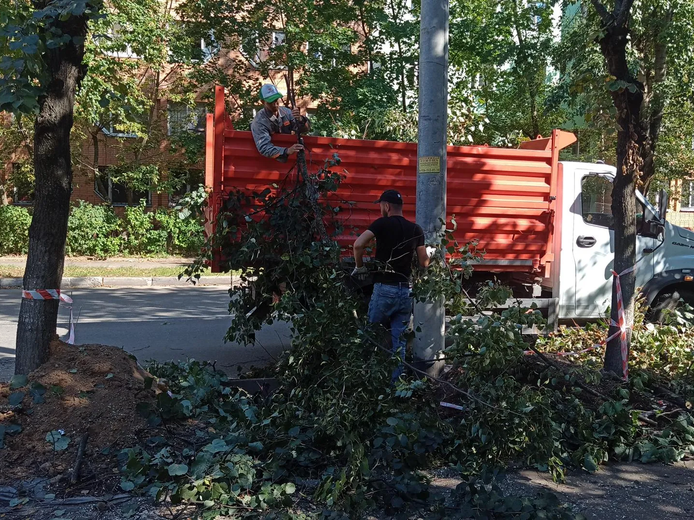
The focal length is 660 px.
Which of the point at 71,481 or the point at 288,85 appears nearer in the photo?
the point at 71,481

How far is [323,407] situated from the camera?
428cm

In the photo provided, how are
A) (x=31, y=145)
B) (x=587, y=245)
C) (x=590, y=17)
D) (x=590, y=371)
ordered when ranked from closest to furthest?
(x=590, y=371)
(x=587, y=245)
(x=590, y=17)
(x=31, y=145)

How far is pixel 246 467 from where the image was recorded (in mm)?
3791

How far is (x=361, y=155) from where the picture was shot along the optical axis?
663 centimetres

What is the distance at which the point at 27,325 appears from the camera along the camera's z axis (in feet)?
16.3

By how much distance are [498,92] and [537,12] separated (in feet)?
14.2

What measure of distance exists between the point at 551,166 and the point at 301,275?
338 centimetres

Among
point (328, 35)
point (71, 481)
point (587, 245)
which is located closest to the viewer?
point (71, 481)

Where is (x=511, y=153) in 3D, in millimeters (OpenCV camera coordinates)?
(1800, -1160, 7143)

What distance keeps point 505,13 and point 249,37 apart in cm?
728

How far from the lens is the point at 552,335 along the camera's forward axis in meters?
7.29

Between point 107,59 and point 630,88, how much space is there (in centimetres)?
1473

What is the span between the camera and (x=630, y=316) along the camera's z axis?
6.08 m

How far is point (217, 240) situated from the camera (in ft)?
20.2

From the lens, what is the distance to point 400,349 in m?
5.23

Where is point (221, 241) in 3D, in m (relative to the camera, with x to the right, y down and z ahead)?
(-1.17, -0.18, 6.18)

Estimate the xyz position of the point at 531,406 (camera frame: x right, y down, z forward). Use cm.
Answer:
(119, 95, 423)

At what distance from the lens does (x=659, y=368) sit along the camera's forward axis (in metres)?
6.34

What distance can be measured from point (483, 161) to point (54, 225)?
14.0 feet

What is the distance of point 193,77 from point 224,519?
16.4 meters

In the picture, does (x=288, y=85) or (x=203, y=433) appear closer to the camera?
(x=203, y=433)

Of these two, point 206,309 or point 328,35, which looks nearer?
point 206,309
